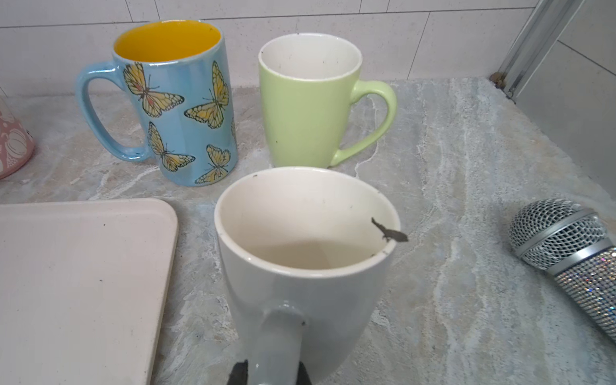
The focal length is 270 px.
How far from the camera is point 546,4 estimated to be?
420mm

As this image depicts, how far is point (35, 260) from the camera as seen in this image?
7.65 inches

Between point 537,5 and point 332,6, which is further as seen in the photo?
point 537,5

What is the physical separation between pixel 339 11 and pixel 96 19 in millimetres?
327

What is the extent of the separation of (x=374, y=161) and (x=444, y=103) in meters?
0.163

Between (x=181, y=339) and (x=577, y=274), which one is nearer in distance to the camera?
(x=181, y=339)

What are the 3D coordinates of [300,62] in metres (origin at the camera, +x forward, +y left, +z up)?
(0.268, 0.010, 0.113)

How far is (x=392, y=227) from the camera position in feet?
0.424

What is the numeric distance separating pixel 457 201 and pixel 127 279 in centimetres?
30.9

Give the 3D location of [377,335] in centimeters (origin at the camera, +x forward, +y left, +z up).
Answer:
(18.9, -4.8, -9.6)

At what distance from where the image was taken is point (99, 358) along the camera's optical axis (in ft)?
0.506

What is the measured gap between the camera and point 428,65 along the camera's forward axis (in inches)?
18.86

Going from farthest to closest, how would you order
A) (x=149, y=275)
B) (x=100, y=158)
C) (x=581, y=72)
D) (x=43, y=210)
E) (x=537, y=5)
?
(x=537, y=5), (x=581, y=72), (x=100, y=158), (x=43, y=210), (x=149, y=275)

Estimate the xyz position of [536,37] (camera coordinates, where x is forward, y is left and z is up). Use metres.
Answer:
(0.436, -0.305, 0.193)

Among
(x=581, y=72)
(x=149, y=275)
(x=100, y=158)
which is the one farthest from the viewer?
(x=581, y=72)

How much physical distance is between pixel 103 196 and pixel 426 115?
0.398m

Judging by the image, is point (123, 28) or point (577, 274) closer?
point (577, 274)

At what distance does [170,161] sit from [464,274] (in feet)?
0.888

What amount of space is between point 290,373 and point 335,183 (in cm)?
10.1

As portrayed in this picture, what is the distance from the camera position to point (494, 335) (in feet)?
0.653

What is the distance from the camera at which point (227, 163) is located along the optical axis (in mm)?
270

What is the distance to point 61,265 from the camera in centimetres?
19.4

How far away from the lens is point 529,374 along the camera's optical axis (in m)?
0.185
